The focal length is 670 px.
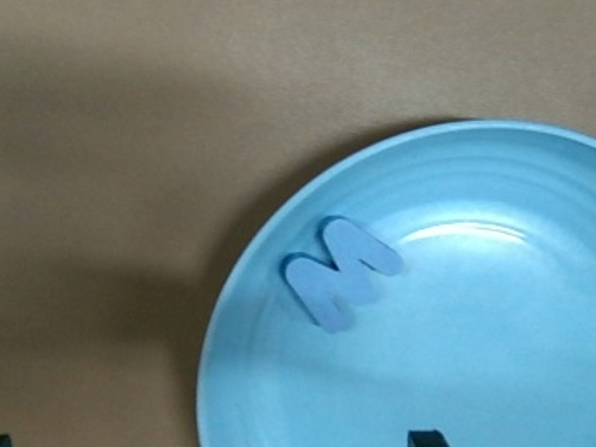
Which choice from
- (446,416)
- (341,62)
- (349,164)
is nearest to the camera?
(349,164)

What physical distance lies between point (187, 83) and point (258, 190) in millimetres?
46

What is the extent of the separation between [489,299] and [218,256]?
103 millimetres

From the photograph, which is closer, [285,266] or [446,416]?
[285,266]

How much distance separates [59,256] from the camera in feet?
0.794

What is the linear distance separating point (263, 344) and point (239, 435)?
0.034 meters

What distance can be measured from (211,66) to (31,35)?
0.064 meters

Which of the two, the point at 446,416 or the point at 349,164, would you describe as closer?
the point at 349,164

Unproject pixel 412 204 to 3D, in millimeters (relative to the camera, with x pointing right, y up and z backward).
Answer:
(41, 7, -245)

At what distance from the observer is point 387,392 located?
0.259 meters

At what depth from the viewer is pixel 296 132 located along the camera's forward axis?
243 mm

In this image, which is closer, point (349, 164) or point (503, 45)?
point (349, 164)

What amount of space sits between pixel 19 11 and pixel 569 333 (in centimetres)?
23.4

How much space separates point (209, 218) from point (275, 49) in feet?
0.215

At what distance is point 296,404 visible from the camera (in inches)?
10.06

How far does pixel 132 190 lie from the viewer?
0.240 meters

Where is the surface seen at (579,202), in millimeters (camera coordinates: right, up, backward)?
(101, 8, -246)

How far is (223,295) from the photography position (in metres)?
0.223

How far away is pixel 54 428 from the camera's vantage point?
0.831 feet

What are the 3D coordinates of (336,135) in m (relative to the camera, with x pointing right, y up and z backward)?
(0.014, 0.032, -0.244)

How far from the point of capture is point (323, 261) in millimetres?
244

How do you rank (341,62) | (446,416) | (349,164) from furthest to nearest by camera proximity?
(446,416), (341,62), (349,164)

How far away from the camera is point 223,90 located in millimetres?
238
